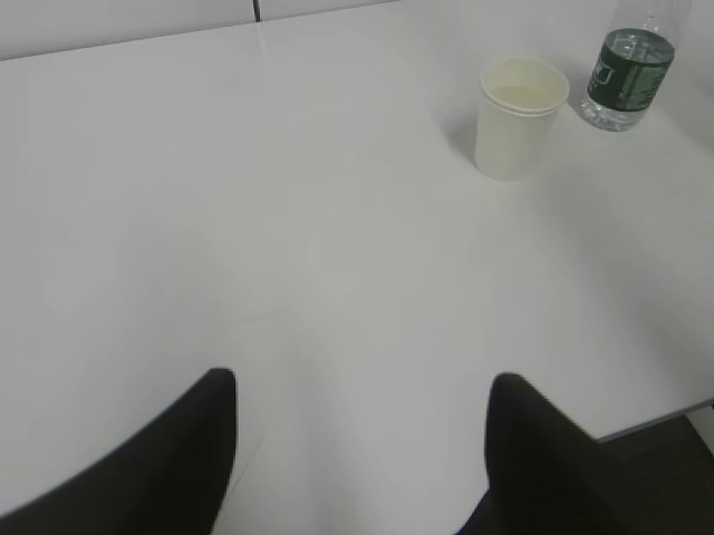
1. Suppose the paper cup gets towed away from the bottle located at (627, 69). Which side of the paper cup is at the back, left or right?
right
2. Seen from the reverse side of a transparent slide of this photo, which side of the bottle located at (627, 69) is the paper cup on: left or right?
right
